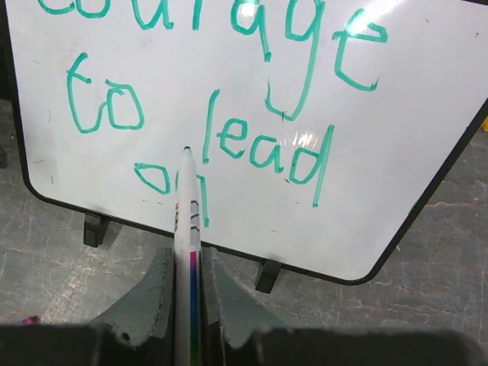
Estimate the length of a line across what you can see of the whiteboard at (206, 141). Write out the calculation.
Real size: about 30.7 cm
Edges: (20, 141), (467, 141)
Size in the image = 467 - 20 = 447 px
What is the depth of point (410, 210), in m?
0.256
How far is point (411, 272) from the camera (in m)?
0.331
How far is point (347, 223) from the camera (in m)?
0.274
